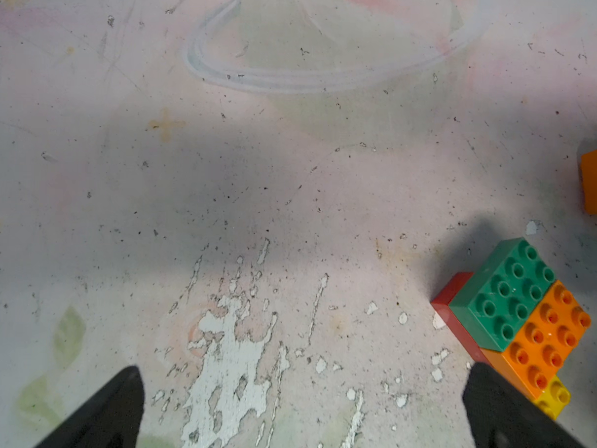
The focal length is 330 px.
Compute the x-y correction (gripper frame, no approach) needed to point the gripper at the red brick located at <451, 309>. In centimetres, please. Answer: 9.4 cm to the right; 7.8 cm down.
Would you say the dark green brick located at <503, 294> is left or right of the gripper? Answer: Right.
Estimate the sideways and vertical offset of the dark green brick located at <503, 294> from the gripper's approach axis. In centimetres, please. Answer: 12.2 cm to the right; 6.2 cm down.
